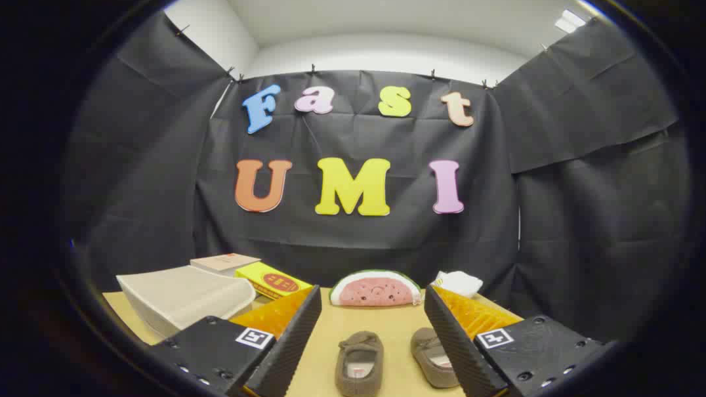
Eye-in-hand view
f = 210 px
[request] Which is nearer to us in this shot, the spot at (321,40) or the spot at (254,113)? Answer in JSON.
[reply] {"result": "spot at (254,113)"}
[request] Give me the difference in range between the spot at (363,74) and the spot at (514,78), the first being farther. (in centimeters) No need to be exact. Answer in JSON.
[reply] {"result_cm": 37}
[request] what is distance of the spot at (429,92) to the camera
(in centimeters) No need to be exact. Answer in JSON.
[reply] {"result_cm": 108}
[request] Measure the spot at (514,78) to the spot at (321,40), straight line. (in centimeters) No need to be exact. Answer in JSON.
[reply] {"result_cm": 164}
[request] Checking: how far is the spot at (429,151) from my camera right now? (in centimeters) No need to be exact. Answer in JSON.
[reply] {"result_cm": 102}
